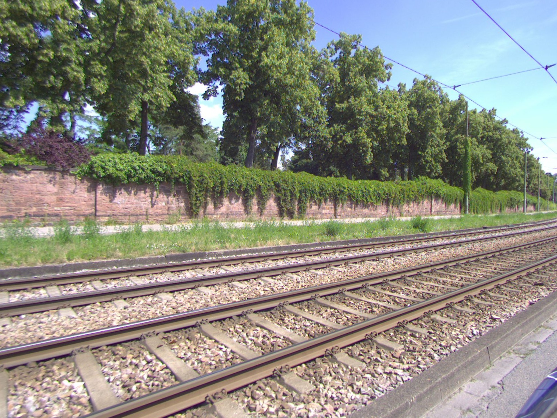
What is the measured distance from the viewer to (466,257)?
8.96 meters

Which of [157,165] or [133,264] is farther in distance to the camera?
[157,165]

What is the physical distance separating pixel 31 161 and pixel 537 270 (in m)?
15.7

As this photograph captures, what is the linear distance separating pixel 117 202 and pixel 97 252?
301 inches

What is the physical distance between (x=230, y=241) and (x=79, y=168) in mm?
7839

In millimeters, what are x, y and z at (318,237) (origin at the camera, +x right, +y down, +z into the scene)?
(1354, 916, 11818)

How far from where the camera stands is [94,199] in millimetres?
13724

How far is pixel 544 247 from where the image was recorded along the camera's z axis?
1234 cm

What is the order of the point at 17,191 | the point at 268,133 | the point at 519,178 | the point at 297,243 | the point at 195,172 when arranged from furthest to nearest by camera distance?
the point at 519,178 > the point at 268,133 > the point at 195,172 > the point at 17,191 > the point at 297,243

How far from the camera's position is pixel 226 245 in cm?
911

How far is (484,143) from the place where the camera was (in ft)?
177

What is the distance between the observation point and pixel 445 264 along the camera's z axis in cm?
827

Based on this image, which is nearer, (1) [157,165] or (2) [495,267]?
(2) [495,267]

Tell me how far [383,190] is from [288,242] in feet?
61.4

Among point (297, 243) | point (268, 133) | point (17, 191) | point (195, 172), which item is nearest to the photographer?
point (297, 243)

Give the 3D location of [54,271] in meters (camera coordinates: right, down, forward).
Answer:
(-4.15, 1.11, 6.43)

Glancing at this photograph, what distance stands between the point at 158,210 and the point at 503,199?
49.3 meters

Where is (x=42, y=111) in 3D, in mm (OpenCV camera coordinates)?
(-9015, -3588, 13210)

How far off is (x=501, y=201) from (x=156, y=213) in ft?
159

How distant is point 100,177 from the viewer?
13.7 meters

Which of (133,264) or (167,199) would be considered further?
(167,199)

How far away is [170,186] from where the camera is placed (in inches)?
619

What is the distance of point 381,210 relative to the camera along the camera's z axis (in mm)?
27571
